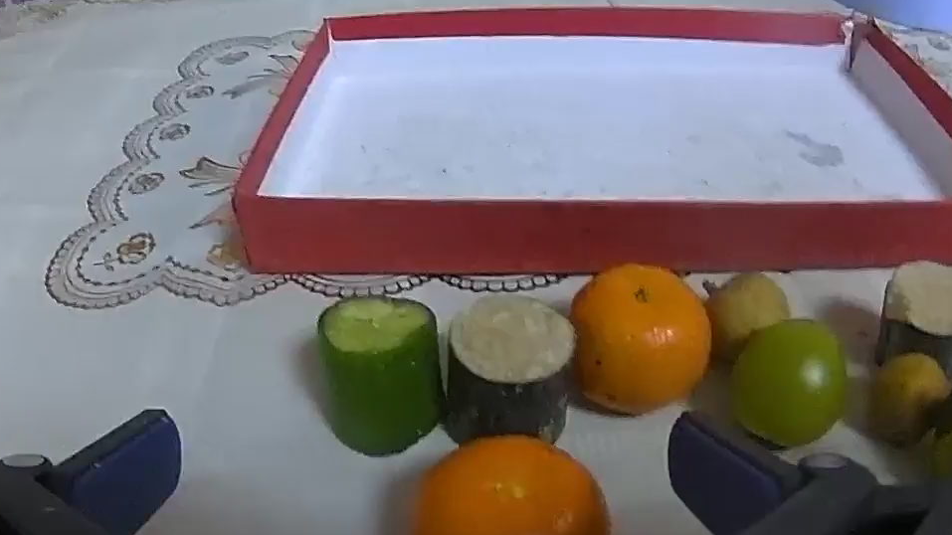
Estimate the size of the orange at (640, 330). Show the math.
Physical size ≈ 4.2 cm
Endpoints: (635, 264), (648, 410)
Size in pixels = √((648 - 635)² + (410 - 264)²) = 147 px
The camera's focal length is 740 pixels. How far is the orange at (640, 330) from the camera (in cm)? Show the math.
Distance from the camera = focal length × physical size / size in pixels = 740 × 4.2 / 147 = 21.1 cm
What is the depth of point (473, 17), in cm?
40.0
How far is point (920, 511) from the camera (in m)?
0.075
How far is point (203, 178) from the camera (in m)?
0.336
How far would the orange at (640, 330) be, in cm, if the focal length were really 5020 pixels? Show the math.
Distance from the camera = focal length × physical size / size in pixels = 5020 × 4.2 / 147 = 143.4 cm
